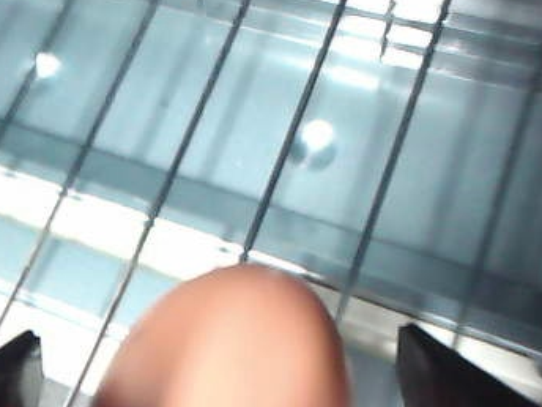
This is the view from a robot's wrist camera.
camera to the rack at (177, 119) distance pls
(in millimeters) Return JSON.
Answer: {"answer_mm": 234}
camera to the surface at (493, 265) distance pls
(in millimeters) Return JSON.
Answer: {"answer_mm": 207}
camera to the surface at (111, 377) distance pls
(in millimeters) Return JSON.
Answer: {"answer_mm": 121}
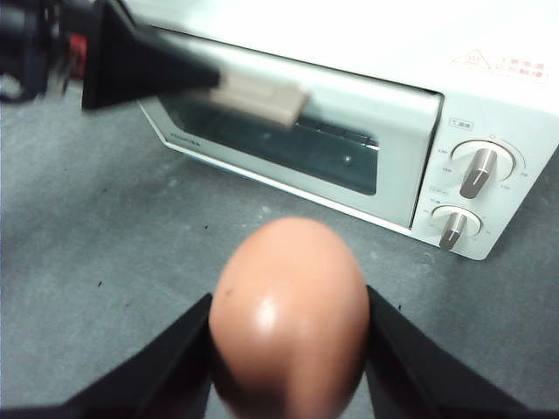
camera to the egg at (289, 318) distance pls
(in millimeters) Return JSON.
Answer: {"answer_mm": 87}
camera to the surface at (92, 104) distance pls
(in millimeters) Return JSON.
Answer: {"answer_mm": 238}
camera to the surface at (206, 243) distance pls
(in millimeters) Return JSON.
Answer: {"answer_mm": 419}
